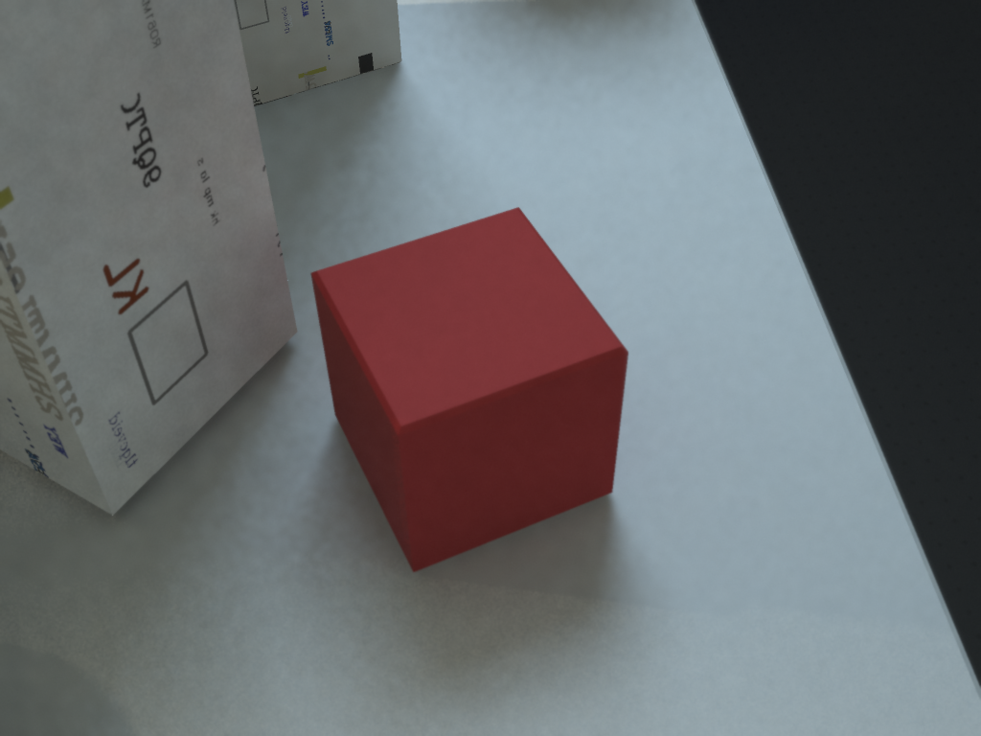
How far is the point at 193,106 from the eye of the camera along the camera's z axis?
0.722 ft

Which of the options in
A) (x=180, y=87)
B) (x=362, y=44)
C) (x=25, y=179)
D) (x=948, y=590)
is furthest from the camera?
(x=948, y=590)

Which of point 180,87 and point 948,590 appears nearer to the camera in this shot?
point 180,87

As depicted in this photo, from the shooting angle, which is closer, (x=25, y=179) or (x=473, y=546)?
(x=25, y=179)

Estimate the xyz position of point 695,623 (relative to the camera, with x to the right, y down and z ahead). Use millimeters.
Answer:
(42, 52, 234)

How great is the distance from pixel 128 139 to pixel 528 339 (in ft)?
0.269

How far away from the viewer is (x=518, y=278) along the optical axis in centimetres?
23.3

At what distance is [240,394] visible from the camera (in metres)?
0.276

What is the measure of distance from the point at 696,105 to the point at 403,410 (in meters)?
0.185

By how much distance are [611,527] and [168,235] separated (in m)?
0.110

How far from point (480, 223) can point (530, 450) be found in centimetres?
5.0

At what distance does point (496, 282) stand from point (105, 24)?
86 mm

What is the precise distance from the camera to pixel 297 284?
301mm

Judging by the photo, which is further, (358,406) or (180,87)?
(358,406)

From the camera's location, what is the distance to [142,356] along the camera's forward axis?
236mm

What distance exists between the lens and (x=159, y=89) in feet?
0.690

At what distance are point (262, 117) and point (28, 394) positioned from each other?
14.9cm

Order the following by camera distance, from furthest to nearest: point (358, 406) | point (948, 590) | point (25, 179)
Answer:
point (948, 590) → point (358, 406) → point (25, 179)

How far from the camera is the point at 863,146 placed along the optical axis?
150.8 cm

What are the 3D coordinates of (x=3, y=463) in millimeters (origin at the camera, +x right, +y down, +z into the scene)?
(-111, 22, 263)

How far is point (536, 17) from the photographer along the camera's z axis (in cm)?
38.7

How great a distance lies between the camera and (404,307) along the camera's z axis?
228mm

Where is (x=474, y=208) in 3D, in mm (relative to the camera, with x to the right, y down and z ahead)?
(-4, -44, 321)
